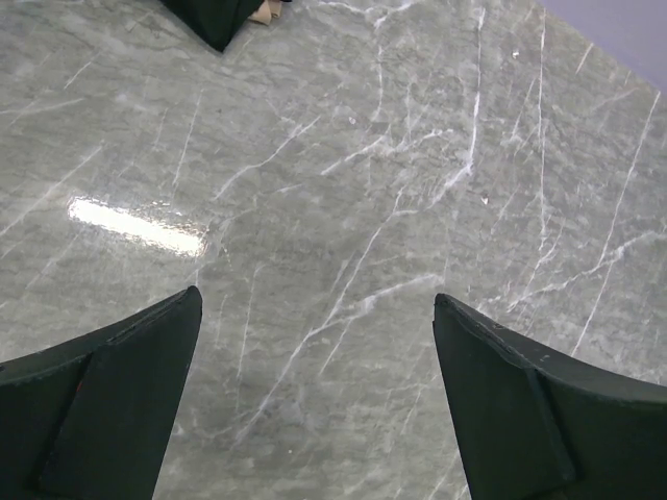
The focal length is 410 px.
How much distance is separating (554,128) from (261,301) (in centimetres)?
43.1

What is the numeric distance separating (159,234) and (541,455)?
0.316 meters

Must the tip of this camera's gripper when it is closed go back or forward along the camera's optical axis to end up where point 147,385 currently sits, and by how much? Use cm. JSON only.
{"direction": "back", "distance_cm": 4.2}

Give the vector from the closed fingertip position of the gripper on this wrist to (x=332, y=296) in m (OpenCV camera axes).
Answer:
(0.007, 0.023, 0.231)

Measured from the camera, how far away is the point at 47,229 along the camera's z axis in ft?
0.985

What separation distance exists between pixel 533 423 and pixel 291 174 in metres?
0.327

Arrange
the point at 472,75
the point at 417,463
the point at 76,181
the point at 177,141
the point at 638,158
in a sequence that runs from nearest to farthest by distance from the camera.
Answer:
1. the point at 76,181
2. the point at 177,141
3. the point at 417,463
4. the point at 472,75
5. the point at 638,158

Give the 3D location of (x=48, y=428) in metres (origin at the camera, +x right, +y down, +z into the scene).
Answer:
(-0.050, 0.031, 0.071)

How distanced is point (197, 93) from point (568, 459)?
368mm

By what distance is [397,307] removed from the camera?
0.405m

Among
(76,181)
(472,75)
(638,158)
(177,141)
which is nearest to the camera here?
(76,181)

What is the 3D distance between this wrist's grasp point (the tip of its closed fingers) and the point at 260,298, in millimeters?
214

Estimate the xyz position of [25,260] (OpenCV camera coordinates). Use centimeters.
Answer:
(-22.3, 0.6, 29.3)

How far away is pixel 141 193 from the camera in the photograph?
1.072 ft

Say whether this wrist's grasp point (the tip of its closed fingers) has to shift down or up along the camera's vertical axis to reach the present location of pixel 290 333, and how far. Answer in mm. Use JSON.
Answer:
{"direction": "down", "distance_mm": 54}

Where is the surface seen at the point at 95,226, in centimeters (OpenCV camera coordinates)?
(-18.3, -2.0, 31.2)

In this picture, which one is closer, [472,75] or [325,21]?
[325,21]

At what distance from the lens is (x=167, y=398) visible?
0.394 ft

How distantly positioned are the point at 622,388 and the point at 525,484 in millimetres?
27

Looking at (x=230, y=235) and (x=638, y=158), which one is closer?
(x=230, y=235)

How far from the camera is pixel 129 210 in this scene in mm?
322

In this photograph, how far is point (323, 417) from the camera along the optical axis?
36.6 cm

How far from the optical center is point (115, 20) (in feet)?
1.087

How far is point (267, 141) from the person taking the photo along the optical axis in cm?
37.1

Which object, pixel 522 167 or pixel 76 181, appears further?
pixel 522 167

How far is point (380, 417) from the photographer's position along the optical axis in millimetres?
387

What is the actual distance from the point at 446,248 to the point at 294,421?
23.0 centimetres
